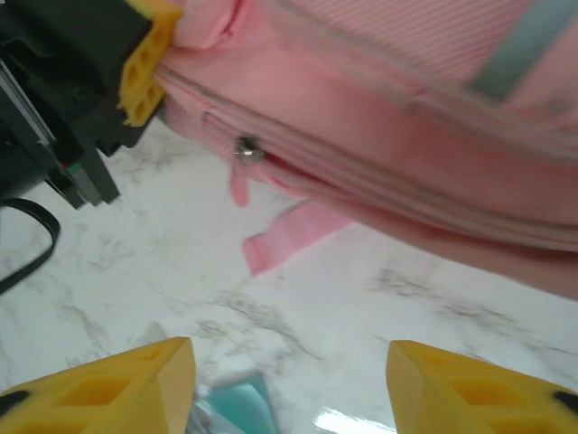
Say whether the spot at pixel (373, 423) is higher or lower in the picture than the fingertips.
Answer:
The spot at pixel (373, 423) is lower in the picture.
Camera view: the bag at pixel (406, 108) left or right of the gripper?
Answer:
Right, that's it.
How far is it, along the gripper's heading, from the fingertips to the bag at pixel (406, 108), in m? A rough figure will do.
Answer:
0.04 m from the fingertips.
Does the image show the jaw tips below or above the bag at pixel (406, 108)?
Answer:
In the image, the jaw tips are below the bag at pixel (406, 108).
